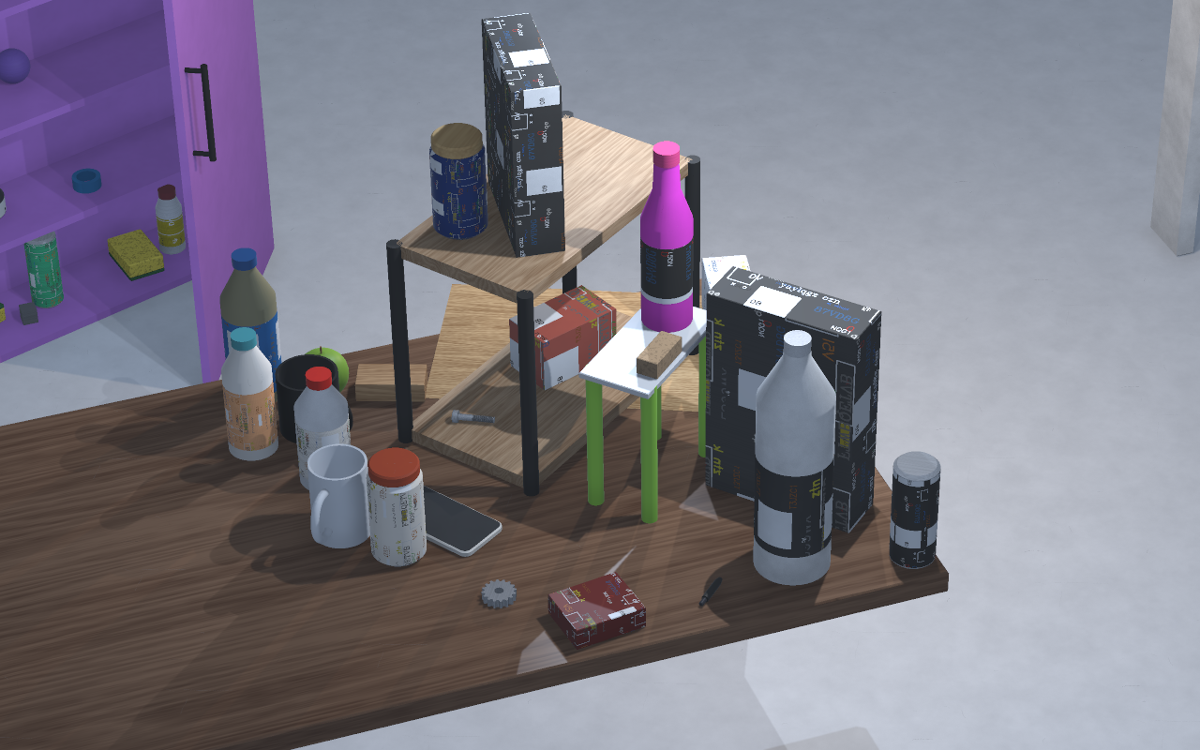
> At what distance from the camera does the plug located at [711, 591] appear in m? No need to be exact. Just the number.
3.7
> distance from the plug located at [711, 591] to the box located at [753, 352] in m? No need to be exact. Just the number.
0.3
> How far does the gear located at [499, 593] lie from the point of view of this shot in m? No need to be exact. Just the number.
3.7
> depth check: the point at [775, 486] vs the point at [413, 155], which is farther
point at [413, 155]
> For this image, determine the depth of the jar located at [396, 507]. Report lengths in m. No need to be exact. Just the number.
3.7
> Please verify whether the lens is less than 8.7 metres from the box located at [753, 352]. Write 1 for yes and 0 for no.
1
